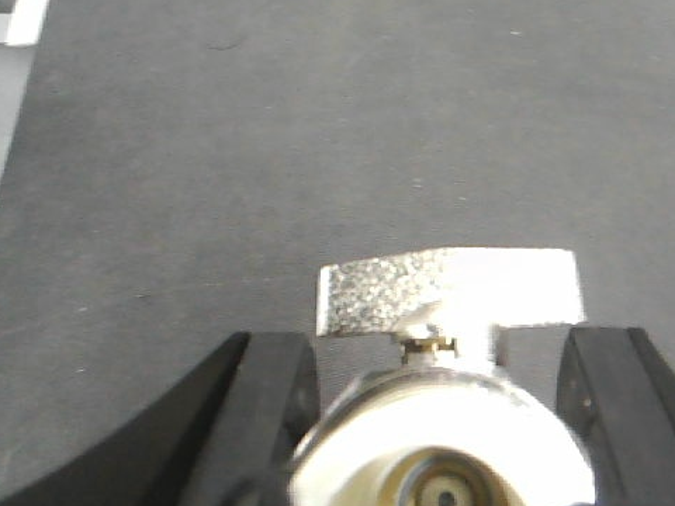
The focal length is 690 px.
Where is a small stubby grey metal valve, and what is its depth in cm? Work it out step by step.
Pixel: (440, 300)
Endpoints: (318, 305), (582, 305)
Apparent size = 582 - 318 = 264 px
Actual size: about 5.1 cm
Distance from the camera = focal length * actual size / apparent size = 690 * 5.1 / 264 = 13.3 cm
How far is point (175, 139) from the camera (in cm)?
56.9
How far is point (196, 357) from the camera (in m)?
0.457
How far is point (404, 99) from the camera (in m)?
0.584
